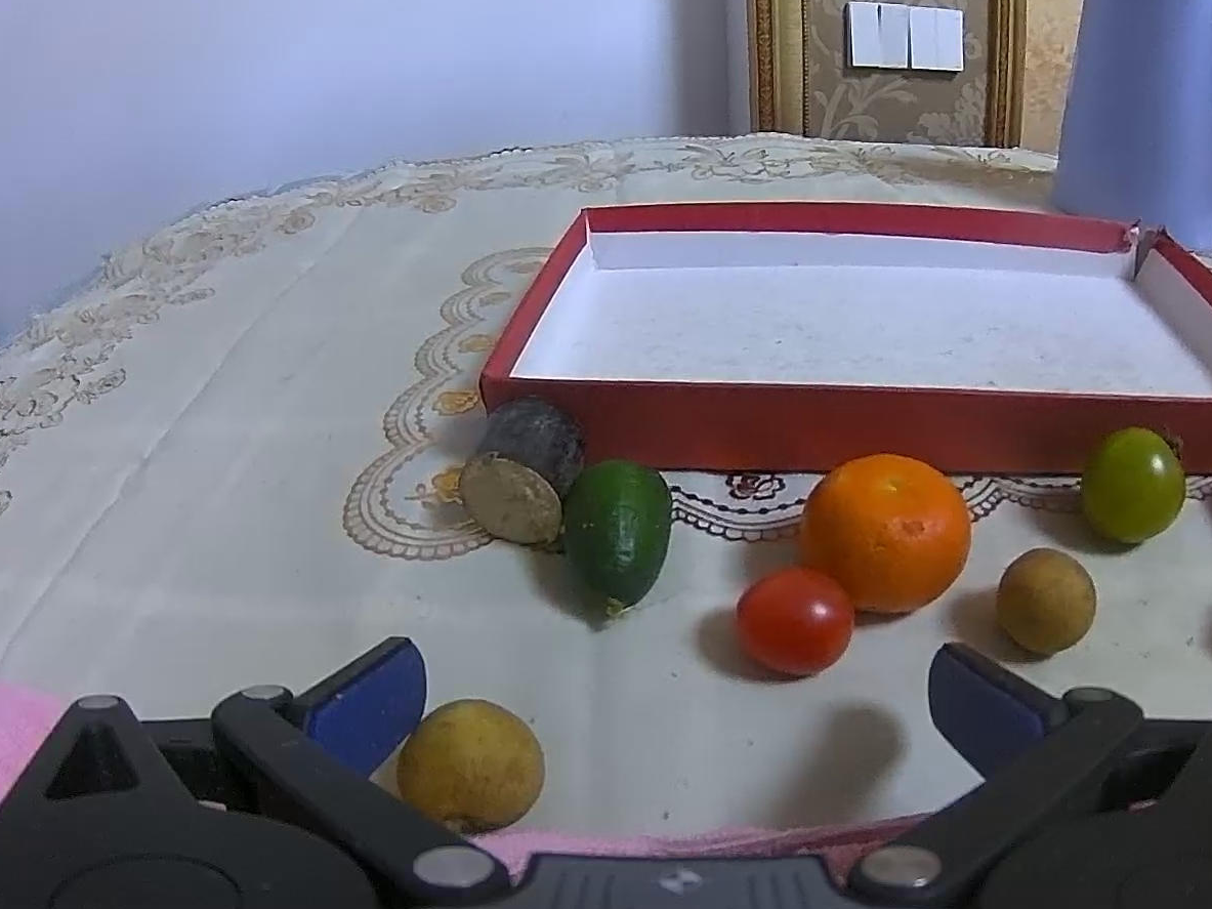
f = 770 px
Q: The blue kettle located at column 1160, row 82 is how far from the brown longan located at column 1046, row 601? Measure in inches. Leave out the unit.
A: 16.8
Q: What depth would a depth sensor at the camera report for the red tomato located at column 794, row 620? Measure in inches. Leave out the unit.
A: 6.5
Q: How do the blue kettle located at column 1160, row 82 and the brown longan located at column 1046, row 601 compare, which is closer to the camera?
A: brown longan
Q: the red tomato located at column 794, row 620, width
Measure in inches. Leave out the unit.
A: 1.1
Q: Distance of the small cucumber located at column 619, row 532 from the lens? Measure in inches. Leave out the unit.
A: 7.3
Q: Determine whether the yellow fruit located at column 469, row 761 or the empty red tray located at column 905, row 420 is closer to the camera.
A: yellow fruit
